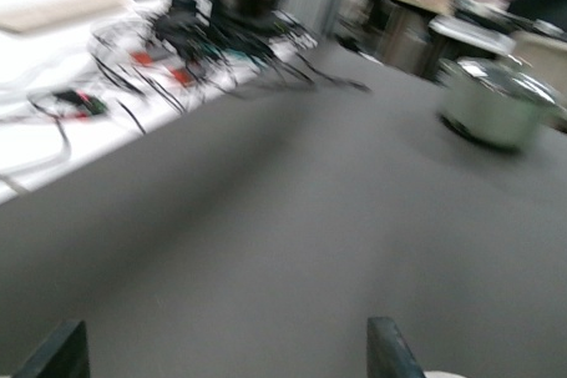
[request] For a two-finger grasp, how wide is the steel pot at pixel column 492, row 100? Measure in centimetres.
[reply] 23.7
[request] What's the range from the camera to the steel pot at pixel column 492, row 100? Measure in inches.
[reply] 43.0
